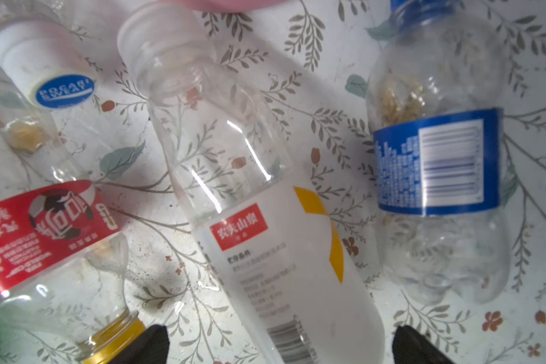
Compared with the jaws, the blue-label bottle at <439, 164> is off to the right.
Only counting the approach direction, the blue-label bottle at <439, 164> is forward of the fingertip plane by four centimetres.
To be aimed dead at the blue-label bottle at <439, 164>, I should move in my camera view up.
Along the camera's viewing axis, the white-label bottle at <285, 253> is nine centimetres out.
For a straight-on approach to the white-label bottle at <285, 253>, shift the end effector zero centimetres to the right and three centimetres up.
